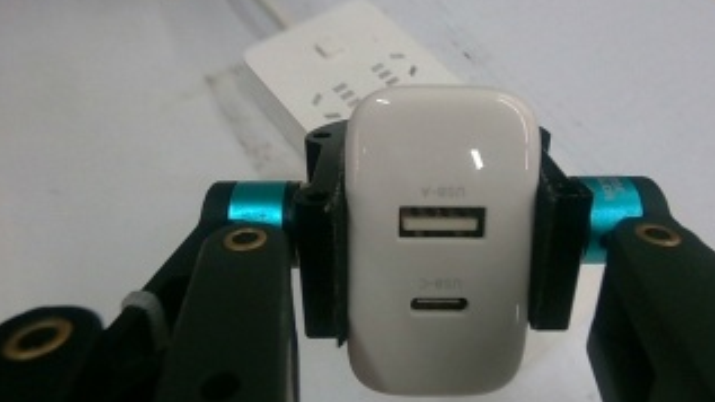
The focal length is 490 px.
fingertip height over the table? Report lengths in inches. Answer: 4.7
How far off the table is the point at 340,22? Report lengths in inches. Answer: 1.2
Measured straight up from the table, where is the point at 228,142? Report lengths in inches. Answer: 0.0
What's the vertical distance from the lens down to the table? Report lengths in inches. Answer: 8.6
